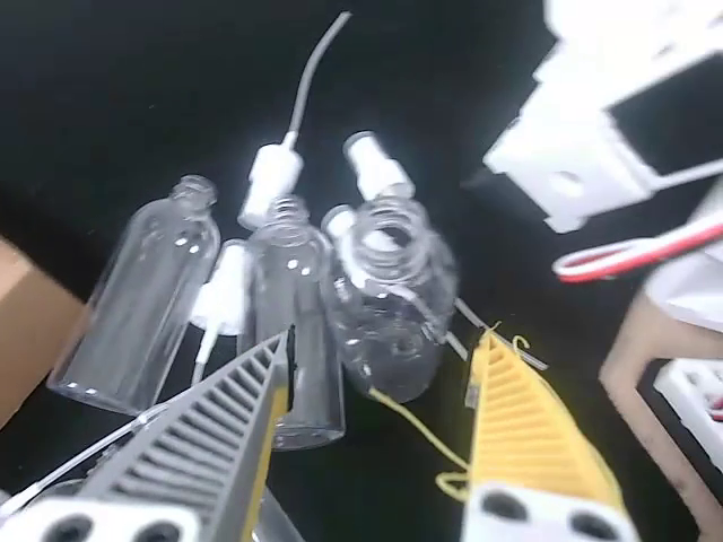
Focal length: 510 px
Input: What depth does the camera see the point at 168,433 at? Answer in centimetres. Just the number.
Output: 9.2
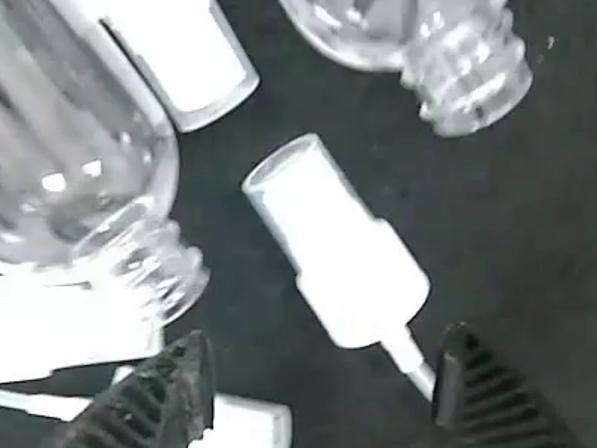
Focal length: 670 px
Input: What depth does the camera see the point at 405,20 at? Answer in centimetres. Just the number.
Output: 11.4
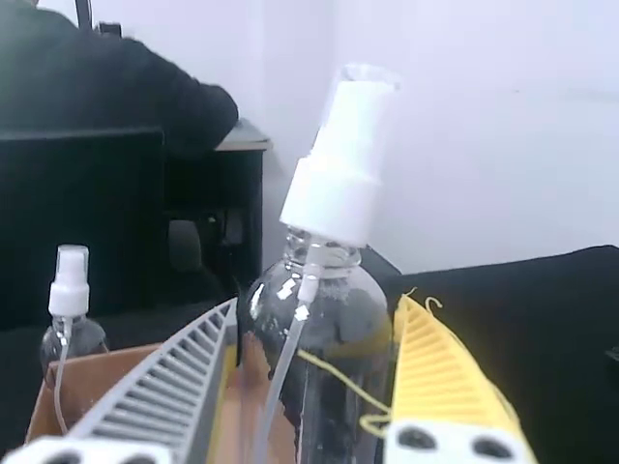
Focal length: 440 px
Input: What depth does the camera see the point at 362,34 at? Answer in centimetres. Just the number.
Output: 133.5
